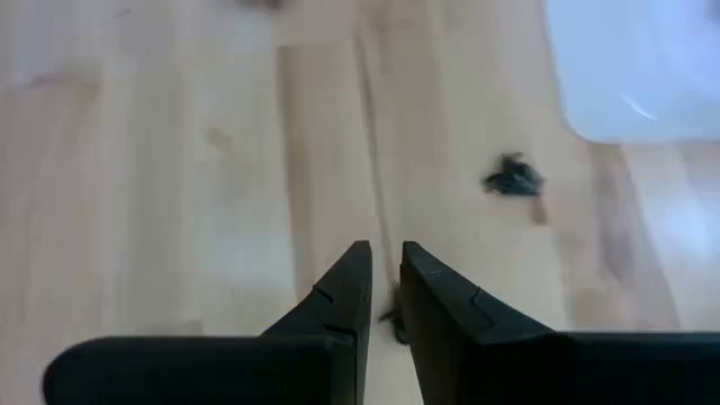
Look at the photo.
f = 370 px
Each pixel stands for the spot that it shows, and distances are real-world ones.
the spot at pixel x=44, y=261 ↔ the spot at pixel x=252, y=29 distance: 6 inches
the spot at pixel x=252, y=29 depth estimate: 8 inches
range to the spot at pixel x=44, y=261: 6 inches
